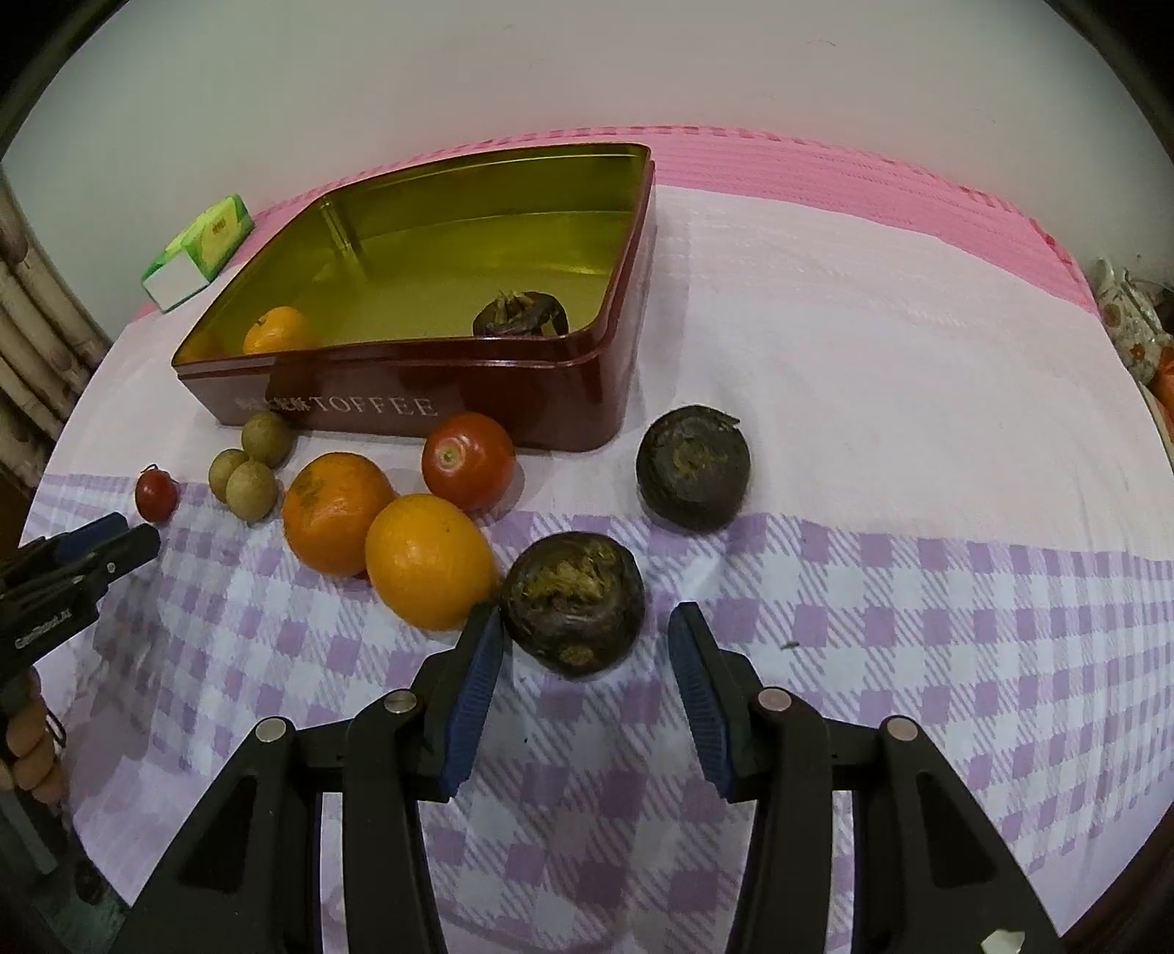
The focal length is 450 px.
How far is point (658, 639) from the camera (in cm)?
12.4
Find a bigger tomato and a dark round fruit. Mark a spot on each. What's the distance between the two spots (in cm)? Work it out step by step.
Bigger tomato: at (468, 461), depth ~ 13.0 cm
Dark round fruit: at (574, 611), depth ~ 10.9 cm
Gap in the image plane ~ 5.0 cm
Depth gap = 13.0 - 10.9 = 2.1 cm
Distance = sqrt(gap in the image plane**2 + depth gap**2) = sqrt(5.0**2 + 2.1**2) = 5.4 cm
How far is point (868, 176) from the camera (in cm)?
25.9
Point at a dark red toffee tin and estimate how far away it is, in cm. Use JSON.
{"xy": [573, 382], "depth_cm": 12.8}
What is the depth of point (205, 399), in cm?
17.4
